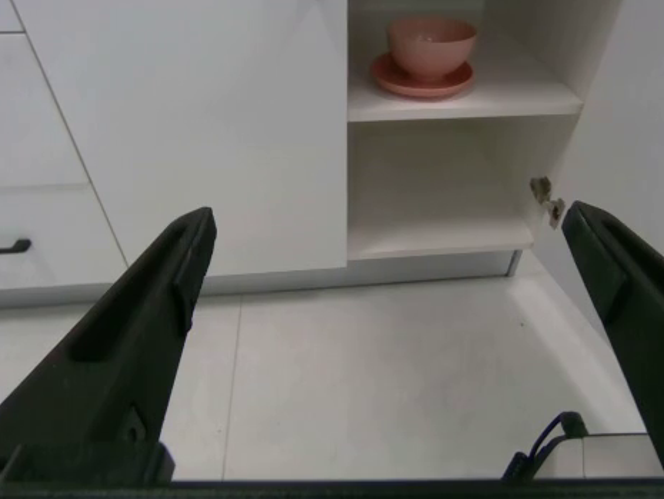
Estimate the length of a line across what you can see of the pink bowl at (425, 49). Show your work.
True span ~ 12.7 cm
Endpoints: (390, 49), (471, 49)
Span in the image = 471 - 390 = 81 px
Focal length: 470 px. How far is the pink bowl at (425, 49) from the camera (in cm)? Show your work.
Distance = focal length * true span / span in the image = 470 * 12.7 / 81 = 73.7 cm
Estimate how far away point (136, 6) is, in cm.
55.7
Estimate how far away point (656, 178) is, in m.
0.63
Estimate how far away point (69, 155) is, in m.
0.67
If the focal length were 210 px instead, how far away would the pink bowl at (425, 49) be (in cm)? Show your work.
Distance = focal length * true span / span in the image = 210 * 12.7 / 81 = 32.9 cm
